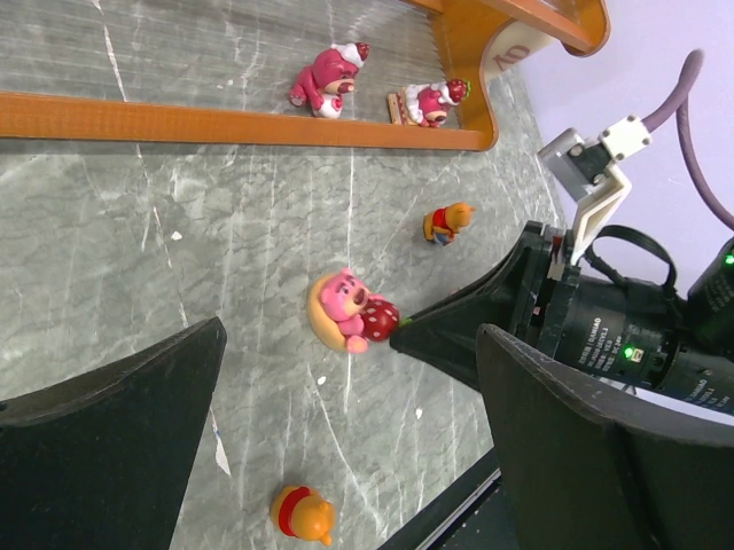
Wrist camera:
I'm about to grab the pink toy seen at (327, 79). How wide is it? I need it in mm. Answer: 35 millimetres
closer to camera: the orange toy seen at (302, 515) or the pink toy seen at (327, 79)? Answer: The orange toy
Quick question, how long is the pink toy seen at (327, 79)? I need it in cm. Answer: 5.5 centimetres
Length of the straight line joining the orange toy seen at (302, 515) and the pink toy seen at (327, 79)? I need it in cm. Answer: 29.9 centimetres
